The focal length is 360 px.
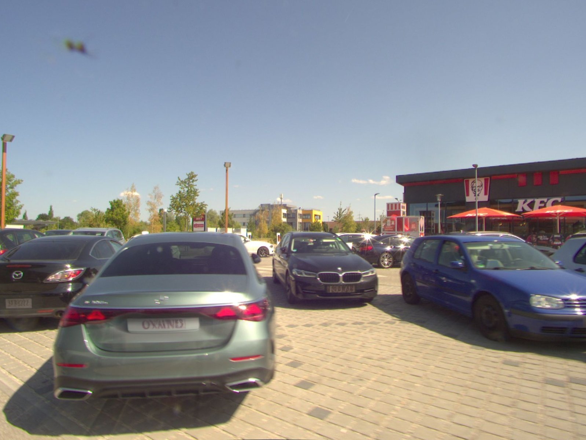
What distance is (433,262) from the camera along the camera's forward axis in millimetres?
7678

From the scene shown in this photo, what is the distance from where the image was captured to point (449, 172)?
3239cm

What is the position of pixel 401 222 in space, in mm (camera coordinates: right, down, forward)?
(8662, 193, 29374)

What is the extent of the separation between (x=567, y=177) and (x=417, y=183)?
36.3ft

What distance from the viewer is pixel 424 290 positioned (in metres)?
7.11

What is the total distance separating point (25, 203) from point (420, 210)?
3175 cm

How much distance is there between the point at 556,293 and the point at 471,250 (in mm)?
1616

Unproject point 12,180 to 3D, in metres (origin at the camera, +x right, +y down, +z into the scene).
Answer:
(-14.63, -1.96, 17.89)

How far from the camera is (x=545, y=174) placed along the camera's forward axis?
1175 inches

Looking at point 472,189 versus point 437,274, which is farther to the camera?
point 472,189

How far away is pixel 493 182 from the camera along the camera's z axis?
31.8 metres

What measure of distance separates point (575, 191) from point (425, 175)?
1067cm

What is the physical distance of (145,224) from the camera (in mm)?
57651

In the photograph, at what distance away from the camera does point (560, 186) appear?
1154 inches

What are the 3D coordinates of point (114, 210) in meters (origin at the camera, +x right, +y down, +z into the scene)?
(-21.09, -1.05, 41.24)

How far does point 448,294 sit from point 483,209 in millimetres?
24839

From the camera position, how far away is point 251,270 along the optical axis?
11.1 feet

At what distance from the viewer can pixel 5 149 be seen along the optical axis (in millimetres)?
17120

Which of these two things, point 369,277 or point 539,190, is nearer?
point 369,277

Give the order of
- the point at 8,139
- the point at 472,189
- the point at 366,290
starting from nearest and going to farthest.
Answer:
the point at 366,290, the point at 8,139, the point at 472,189

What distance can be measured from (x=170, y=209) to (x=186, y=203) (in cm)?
151

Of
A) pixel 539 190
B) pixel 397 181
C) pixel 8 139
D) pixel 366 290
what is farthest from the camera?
pixel 397 181

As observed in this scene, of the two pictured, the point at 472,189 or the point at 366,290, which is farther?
the point at 472,189
